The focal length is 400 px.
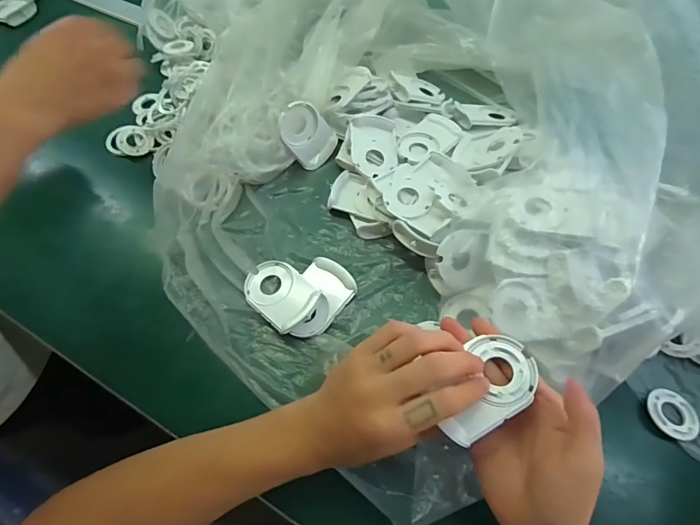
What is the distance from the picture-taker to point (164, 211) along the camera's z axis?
0.43 meters

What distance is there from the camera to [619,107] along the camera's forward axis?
399 mm

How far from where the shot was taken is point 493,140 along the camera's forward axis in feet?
1.54

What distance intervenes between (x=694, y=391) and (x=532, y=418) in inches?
8.42

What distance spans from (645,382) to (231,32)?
0.62 meters

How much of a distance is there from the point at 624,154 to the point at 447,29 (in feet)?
0.95

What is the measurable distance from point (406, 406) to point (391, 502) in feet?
0.42

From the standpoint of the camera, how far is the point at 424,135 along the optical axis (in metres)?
0.51

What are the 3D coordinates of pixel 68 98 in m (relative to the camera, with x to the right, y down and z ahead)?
(-0.238, -0.139, 0.342)

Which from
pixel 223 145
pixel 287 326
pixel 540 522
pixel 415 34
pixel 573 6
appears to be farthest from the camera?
pixel 415 34

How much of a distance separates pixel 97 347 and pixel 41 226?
0.30 m

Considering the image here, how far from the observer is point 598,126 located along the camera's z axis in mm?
389

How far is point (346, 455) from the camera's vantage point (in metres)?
0.29

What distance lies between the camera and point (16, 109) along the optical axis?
12.33 inches

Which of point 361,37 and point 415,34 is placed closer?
point 361,37

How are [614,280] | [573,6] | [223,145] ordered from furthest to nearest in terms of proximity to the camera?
1. [573,6]
2. [223,145]
3. [614,280]

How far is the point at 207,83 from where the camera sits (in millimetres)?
489

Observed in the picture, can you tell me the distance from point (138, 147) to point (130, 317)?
456 millimetres

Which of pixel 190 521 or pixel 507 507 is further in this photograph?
pixel 190 521

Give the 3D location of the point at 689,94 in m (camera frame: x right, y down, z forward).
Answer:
(0.363, -0.180, 0.420)

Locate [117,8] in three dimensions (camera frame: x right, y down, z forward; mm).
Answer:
(-493, -542, 853)

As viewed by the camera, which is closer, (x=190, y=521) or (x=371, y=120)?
(x=190, y=521)

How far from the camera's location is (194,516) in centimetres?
31.1
